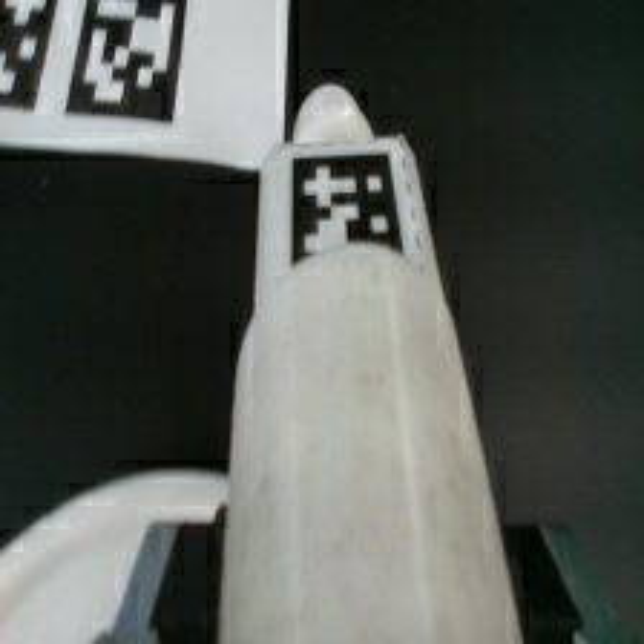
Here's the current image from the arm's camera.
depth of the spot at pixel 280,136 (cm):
20.8
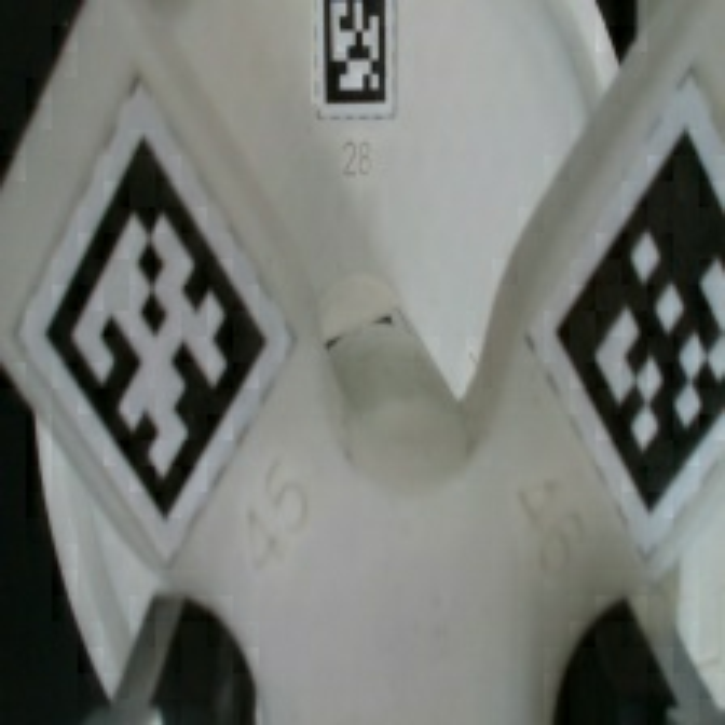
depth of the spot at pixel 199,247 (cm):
5.5
